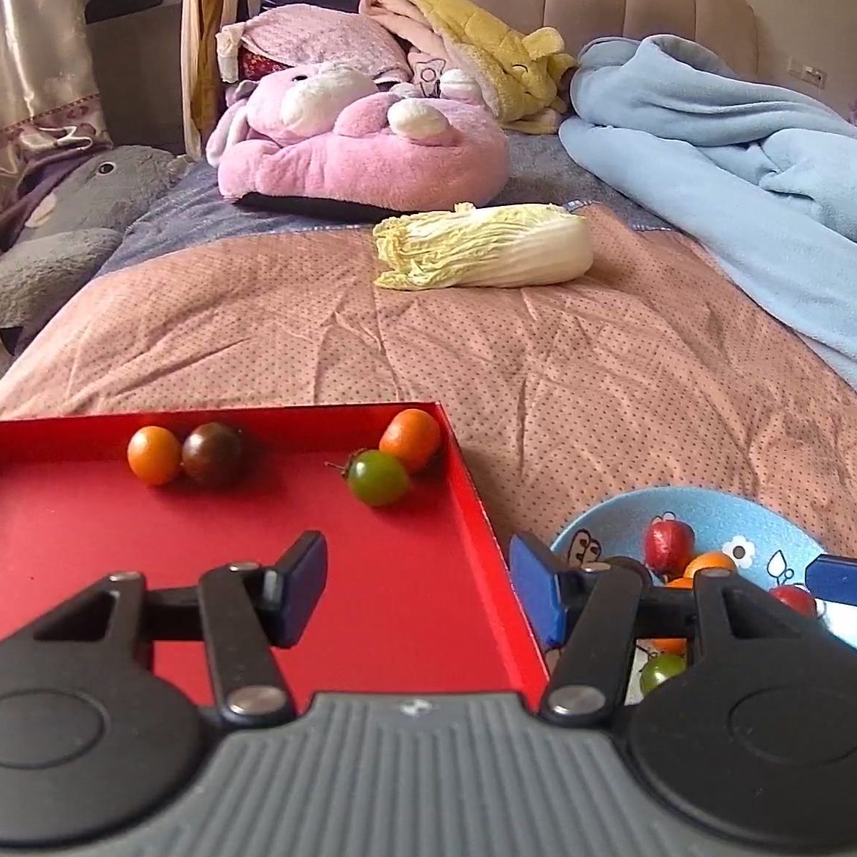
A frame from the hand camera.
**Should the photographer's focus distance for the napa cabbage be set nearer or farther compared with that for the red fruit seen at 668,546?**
farther

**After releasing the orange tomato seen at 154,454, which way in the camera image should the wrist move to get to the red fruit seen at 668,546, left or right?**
right

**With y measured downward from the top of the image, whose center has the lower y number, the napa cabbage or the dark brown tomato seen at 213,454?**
the napa cabbage

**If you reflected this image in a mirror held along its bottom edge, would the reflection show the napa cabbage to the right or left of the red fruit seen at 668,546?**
left

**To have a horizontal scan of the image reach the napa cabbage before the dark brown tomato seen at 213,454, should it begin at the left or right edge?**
right

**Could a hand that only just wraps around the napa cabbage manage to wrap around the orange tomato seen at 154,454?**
yes

